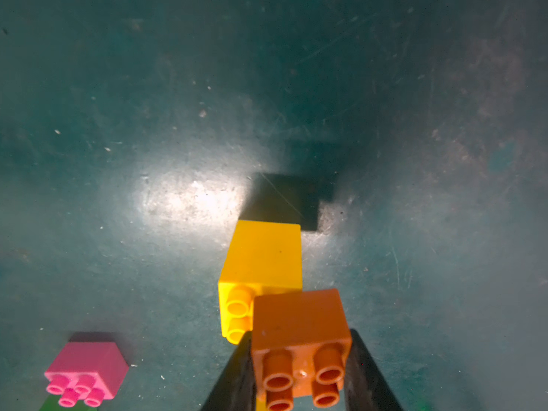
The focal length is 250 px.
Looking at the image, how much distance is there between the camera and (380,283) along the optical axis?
0.144 m

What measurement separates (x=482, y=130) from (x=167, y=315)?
196 millimetres

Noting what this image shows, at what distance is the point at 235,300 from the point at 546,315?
0.677 ft

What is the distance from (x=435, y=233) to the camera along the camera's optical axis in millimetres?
125

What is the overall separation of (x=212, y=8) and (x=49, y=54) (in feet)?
0.206

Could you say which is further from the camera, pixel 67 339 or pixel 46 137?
pixel 67 339

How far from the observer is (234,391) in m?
0.072

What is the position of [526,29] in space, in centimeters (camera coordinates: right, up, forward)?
(9.0, 5.9, 8.2)

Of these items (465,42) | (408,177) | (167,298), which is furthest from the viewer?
(167,298)

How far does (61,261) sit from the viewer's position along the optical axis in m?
0.147

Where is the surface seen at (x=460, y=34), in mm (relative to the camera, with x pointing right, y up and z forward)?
(67, 57, 85)

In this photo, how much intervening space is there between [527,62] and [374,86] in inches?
2.26

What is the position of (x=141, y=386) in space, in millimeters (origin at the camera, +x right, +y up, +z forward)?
(-106, -137, 211)

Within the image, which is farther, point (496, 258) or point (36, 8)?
point (496, 258)

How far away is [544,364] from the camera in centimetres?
17.9

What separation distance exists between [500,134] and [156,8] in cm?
14.2

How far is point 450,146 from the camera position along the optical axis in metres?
0.104

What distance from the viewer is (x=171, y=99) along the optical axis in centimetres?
10.2

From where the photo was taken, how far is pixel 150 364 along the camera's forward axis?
0.195 m

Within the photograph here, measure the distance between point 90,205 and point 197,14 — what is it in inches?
3.79

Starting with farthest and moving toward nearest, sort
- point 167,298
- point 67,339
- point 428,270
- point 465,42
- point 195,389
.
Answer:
point 195,389 > point 67,339 > point 167,298 > point 428,270 > point 465,42

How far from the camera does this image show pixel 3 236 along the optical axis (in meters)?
0.141
